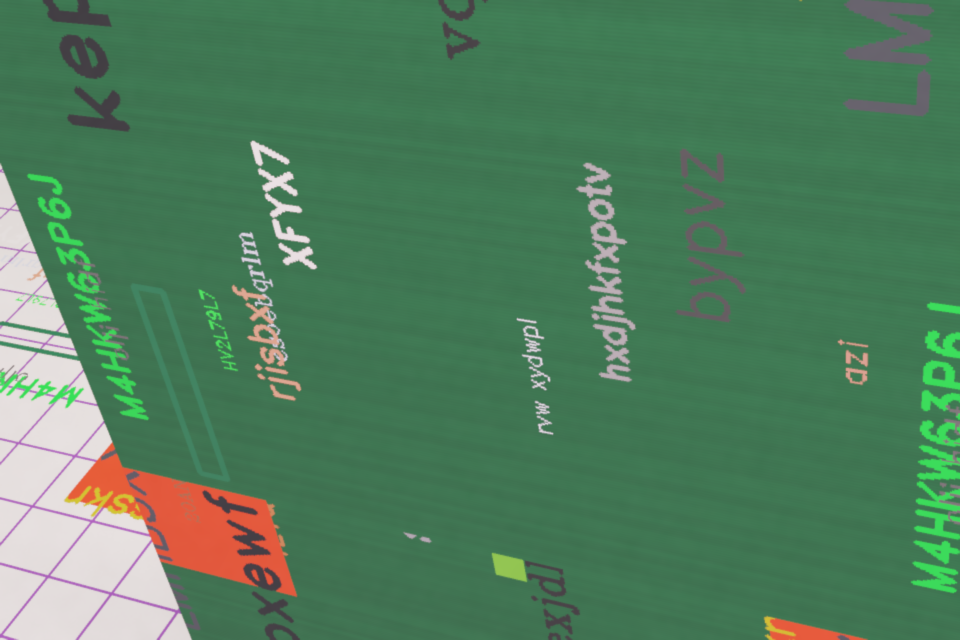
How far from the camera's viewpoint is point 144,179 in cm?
28.9

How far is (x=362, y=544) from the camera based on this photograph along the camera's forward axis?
1.107ft

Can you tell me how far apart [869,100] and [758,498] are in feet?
0.291

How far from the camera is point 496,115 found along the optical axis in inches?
9.64

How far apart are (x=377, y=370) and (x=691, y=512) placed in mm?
67

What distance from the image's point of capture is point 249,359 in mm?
312

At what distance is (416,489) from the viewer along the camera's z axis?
12.47 inches

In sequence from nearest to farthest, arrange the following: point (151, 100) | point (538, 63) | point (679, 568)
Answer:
point (538, 63) < point (151, 100) < point (679, 568)

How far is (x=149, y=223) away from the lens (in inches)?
11.70

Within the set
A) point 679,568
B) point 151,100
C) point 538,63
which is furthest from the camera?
point 679,568

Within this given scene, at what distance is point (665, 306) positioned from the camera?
256 mm

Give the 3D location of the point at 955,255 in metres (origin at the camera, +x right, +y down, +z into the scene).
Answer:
(0.071, -0.010, 0.226)

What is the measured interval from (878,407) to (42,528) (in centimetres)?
32.0

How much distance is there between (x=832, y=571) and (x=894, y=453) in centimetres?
3.5

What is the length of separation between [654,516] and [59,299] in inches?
5.34

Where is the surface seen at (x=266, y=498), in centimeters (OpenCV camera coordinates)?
(-4.8, 4.0, 34.1)

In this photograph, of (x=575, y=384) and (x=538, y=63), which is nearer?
(x=538, y=63)

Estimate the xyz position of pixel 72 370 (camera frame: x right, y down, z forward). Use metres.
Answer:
(-0.149, 0.018, 0.551)

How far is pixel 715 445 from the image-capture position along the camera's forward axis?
272 millimetres

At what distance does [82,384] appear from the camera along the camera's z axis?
21.43 inches

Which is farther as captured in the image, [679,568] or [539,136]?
[679,568]

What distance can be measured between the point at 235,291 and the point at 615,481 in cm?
8.4
